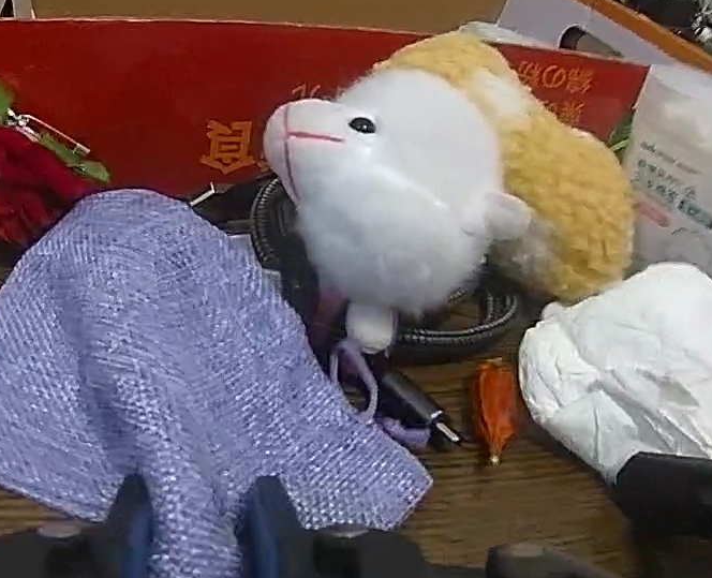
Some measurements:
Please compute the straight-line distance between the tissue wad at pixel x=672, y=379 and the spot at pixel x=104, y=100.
19.7 centimetres

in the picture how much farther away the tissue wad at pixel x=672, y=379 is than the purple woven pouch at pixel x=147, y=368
4.1 centimetres

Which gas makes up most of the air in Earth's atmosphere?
Nitrogen makes up most of the air in Earth's atmosphere.

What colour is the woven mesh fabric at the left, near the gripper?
The woven mesh fabric is light purple.

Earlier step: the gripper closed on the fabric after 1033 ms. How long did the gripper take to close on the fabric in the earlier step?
1033 ms

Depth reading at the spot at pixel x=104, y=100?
25.6 centimetres

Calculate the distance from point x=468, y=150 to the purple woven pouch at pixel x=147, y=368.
10.1 centimetres

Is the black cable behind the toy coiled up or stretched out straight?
Coiled up

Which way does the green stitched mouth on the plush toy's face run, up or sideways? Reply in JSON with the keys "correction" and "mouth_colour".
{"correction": "The stitching on the plush toy's face is not green; it is pinkish red, with lines running in more than one direction.", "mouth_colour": "pinkish red"}

